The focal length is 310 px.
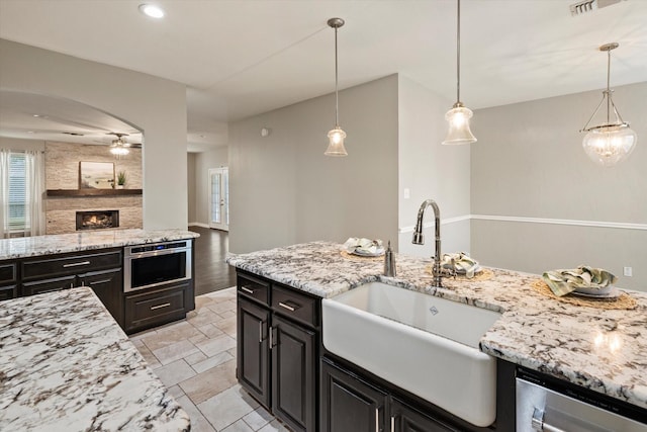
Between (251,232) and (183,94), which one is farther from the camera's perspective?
(251,232)

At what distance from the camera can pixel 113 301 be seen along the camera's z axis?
2.89 m

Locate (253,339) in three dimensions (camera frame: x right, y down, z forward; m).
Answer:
(-0.43, 0.76, 1.93)

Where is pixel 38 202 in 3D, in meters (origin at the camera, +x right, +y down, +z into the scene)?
(-7.21, -0.33, 7.93)

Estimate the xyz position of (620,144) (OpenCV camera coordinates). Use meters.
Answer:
(2.77, -0.67, 2.92)

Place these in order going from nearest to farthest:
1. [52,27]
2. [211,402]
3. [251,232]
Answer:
[211,402]
[52,27]
[251,232]

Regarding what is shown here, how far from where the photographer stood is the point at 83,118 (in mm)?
5590

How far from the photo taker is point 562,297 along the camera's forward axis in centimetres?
139

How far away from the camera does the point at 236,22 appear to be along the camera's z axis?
255cm

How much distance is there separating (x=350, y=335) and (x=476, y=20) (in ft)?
8.65

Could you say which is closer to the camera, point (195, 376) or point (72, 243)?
point (195, 376)

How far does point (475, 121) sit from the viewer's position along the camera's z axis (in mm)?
5254

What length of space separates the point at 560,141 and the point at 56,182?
1099 cm

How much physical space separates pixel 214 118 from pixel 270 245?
8.83ft

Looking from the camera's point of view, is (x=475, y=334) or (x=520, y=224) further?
(x=520, y=224)

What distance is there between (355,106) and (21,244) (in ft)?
12.1

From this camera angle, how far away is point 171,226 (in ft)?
12.5

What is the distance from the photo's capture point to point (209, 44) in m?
2.91

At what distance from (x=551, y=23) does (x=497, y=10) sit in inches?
23.2

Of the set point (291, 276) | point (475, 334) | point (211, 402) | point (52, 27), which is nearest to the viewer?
point (475, 334)

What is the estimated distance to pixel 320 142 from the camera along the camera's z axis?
4438 millimetres

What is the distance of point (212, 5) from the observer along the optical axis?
90.7 inches

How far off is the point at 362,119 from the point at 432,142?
1038mm
